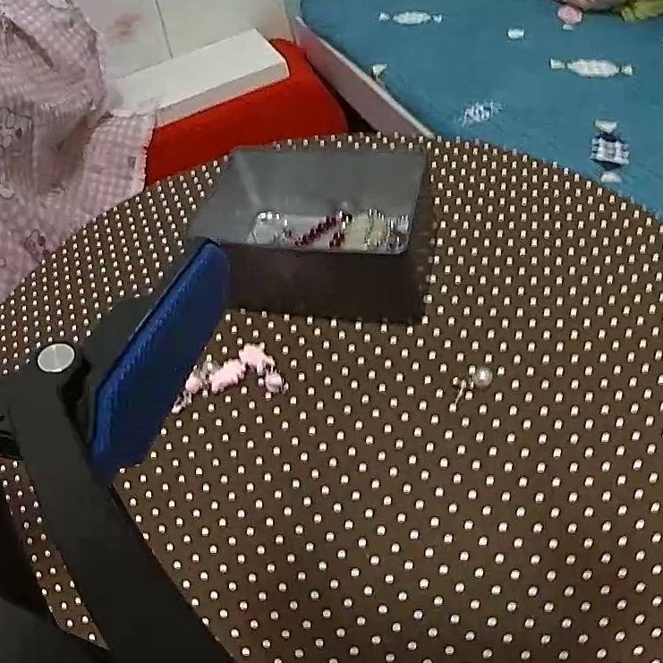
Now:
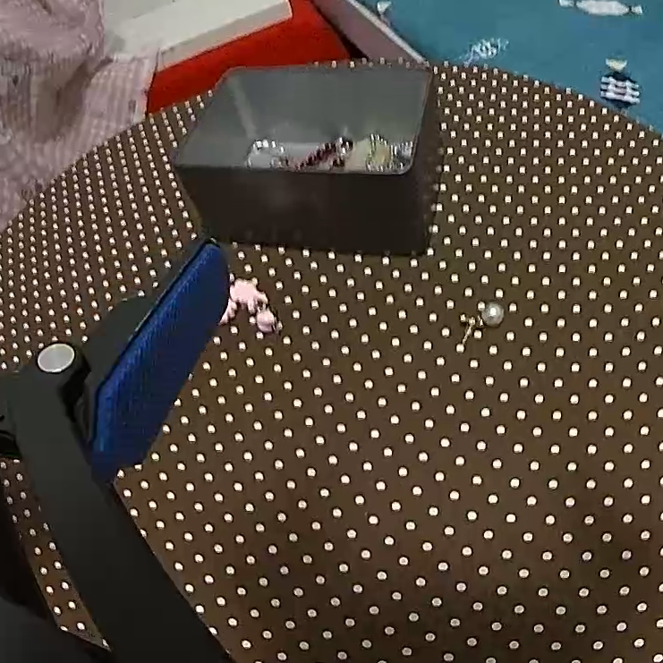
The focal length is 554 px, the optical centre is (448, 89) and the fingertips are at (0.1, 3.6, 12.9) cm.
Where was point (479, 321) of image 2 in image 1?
[470, 383]
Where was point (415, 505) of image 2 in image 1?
[412, 547]
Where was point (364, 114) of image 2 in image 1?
[362, 191]
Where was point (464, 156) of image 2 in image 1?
[456, 229]
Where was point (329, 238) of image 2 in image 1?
[331, 307]
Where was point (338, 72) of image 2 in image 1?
[338, 150]
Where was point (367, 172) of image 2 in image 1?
[366, 249]
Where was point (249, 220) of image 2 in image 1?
[255, 290]
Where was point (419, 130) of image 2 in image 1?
[414, 206]
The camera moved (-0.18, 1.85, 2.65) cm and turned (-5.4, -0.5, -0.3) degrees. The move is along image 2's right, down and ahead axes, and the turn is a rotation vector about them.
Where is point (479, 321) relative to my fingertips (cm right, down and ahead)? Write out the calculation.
Match in image 1: (470, 383)
Lens distortion: too large to triangulate
Estimated depth ~ 26.4 cm
Right of the camera ~ 1.6 cm
Down from the camera ~ 11.8 cm
Offset = (right, down, depth) - fingertips = (1.6, 11.8, 26.4) - (0.1, 3.6, 12.9) = (1.5, 8.2, 13.5) cm
Between the fingers? no
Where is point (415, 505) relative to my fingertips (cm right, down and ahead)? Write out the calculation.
Match in image 1: (412, 547)
Lens distortion: too large to triangulate
Estimated depth ~ 18.6 cm
Right of the camera ~ -1.4 cm
Down from the camera ~ 17.7 cm
Offset = (right, down, depth) - fingertips = (-1.4, 17.7, 18.6) - (0.1, 3.6, 12.9) = (-1.5, 14.1, 5.7) cm
Between the fingers? no
